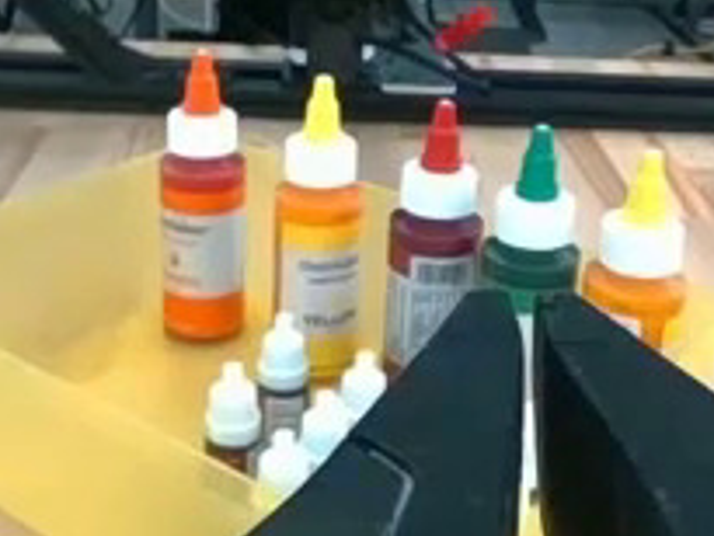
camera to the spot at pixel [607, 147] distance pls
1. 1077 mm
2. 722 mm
2.
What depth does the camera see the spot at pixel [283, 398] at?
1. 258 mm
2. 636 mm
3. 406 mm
3.
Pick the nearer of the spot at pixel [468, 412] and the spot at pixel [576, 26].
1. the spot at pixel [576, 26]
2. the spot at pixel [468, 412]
2.
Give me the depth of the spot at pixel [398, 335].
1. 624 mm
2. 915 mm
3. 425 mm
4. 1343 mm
3.
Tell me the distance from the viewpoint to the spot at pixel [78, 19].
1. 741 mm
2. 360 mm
1.
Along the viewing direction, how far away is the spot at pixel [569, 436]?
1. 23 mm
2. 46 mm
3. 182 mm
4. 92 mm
4.
